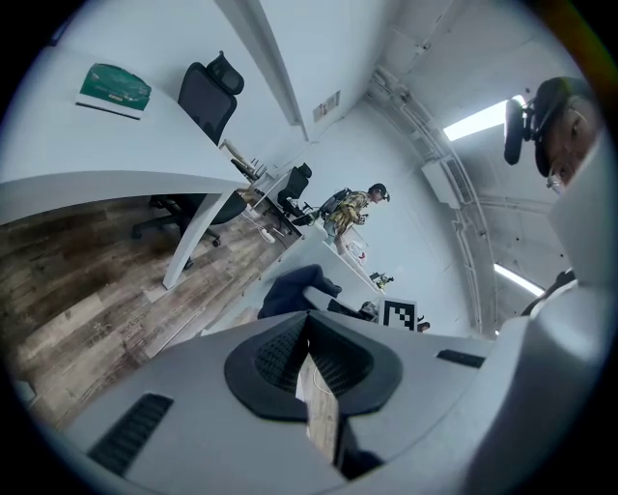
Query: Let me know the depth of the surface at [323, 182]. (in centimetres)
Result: The camera is 261.6cm from the surface at [323, 182].
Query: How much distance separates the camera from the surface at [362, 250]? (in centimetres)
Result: Its depth is about 152.3cm.
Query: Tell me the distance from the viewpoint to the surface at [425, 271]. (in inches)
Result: It's about 110.1in away.
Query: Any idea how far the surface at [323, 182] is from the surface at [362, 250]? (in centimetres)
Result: Straight line: 168.0cm.
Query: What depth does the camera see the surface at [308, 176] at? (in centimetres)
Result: 255.3cm from the camera.
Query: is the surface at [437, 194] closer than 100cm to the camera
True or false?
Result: False.
